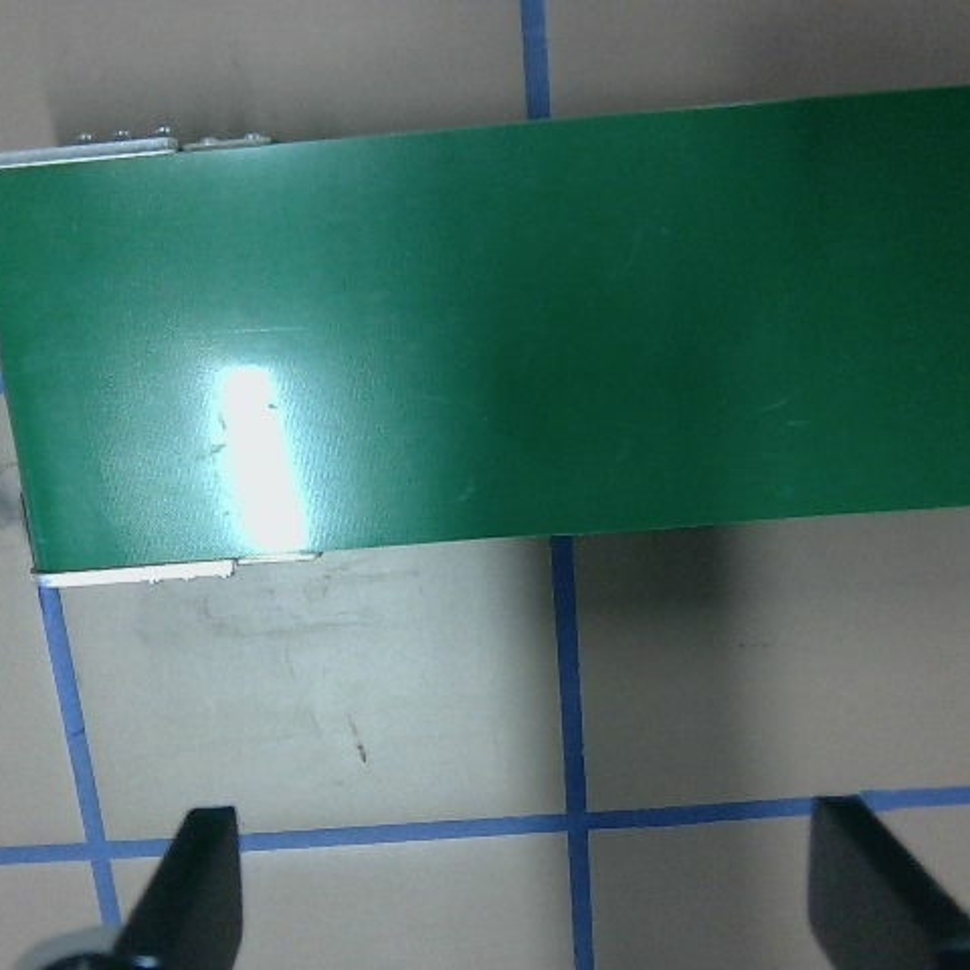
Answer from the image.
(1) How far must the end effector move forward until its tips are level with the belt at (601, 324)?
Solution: about 195 mm
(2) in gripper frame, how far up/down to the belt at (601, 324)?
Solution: 98 mm up
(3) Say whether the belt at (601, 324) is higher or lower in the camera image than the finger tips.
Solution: higher
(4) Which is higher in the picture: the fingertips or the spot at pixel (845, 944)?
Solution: the fingertips
